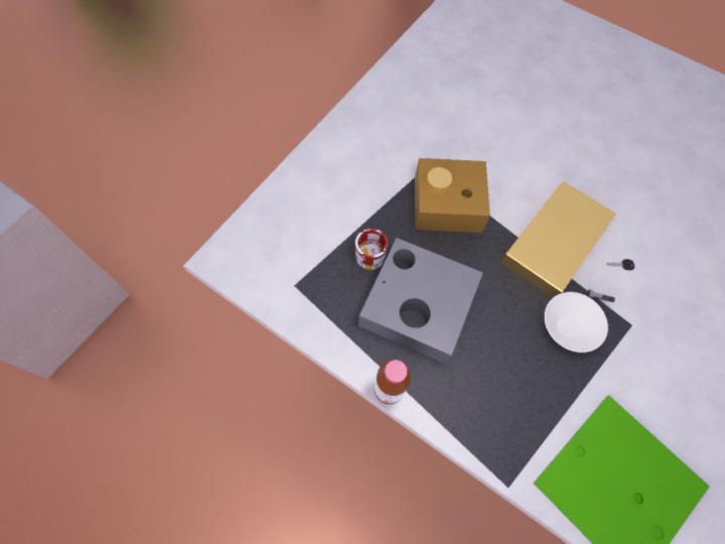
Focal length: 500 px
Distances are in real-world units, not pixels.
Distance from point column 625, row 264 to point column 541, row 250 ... 16.8 centimetres
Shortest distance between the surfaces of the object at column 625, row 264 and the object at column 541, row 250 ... 3.7 centimetres
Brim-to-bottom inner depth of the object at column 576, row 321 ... 3.0 centimetres
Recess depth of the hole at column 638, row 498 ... 0.7 centimetres
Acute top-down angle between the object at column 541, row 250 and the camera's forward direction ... 36 degrees
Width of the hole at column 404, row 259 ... 3.8 centimetres
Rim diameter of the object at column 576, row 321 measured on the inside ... 10.0 centimetres
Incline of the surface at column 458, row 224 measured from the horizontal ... 90 degrees
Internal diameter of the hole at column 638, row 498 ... 1.6 centimetres
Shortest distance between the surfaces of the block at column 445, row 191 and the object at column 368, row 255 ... 7.2 centimetres
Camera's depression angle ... 66 degrees
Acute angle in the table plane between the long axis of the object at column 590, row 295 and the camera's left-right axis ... 16 degrees
